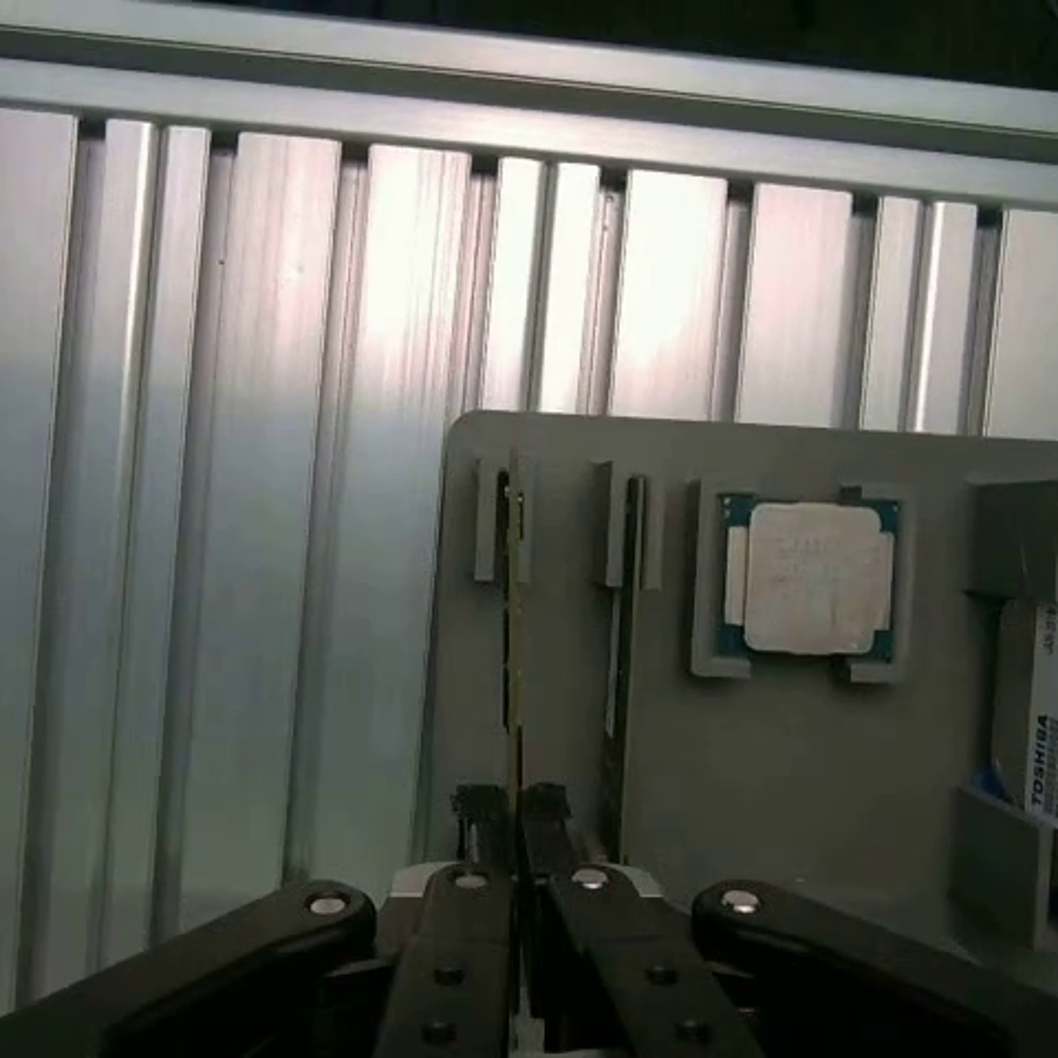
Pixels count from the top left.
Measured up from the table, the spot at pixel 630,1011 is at 18.5 cm.
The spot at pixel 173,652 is 0.0 cm above the table.
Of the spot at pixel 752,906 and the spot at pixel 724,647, the spot at pixel 752,906 is higher.
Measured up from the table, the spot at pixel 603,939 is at 17.0 cm.
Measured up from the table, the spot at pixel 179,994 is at 18.0 cm.
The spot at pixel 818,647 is 2.0 cm above the table.
